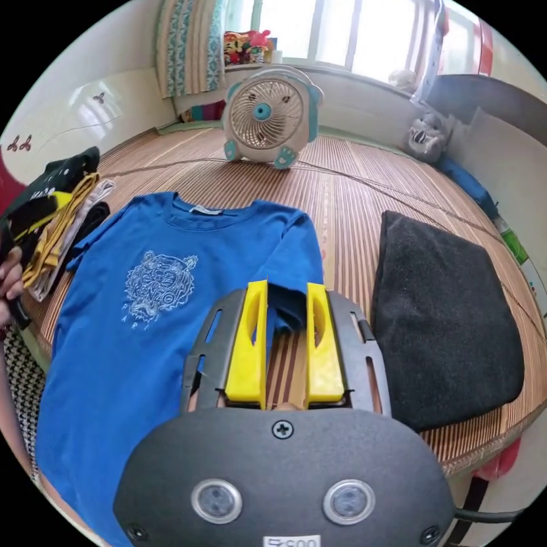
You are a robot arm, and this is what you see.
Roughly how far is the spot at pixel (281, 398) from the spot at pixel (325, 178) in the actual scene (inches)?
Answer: ~24 in
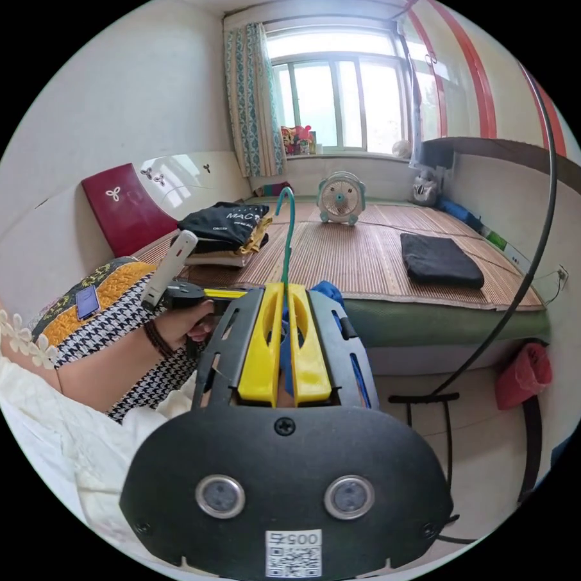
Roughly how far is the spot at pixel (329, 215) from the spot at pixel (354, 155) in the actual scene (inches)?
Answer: ~54 in
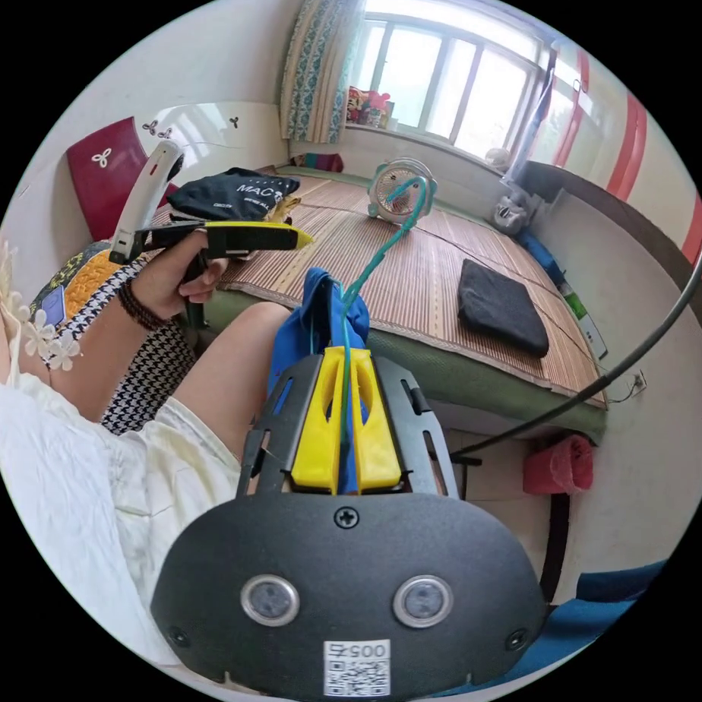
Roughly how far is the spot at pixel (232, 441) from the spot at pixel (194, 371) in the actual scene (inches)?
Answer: ~7 in
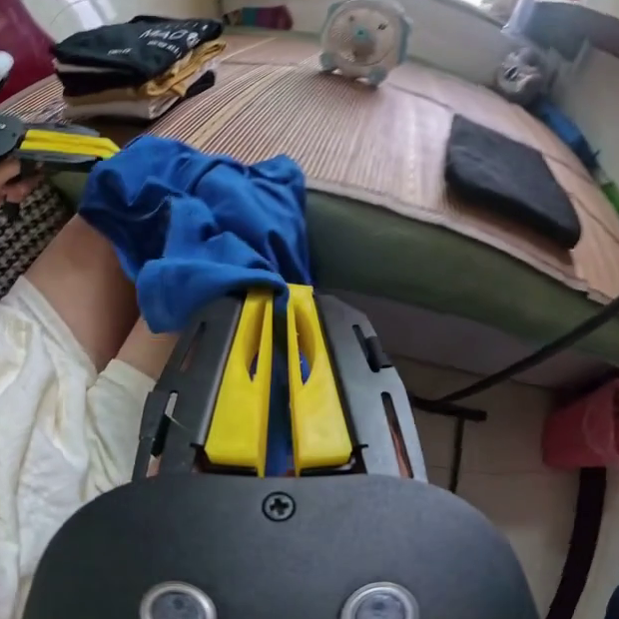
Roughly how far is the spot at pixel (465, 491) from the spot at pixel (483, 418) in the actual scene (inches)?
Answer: ~11 in
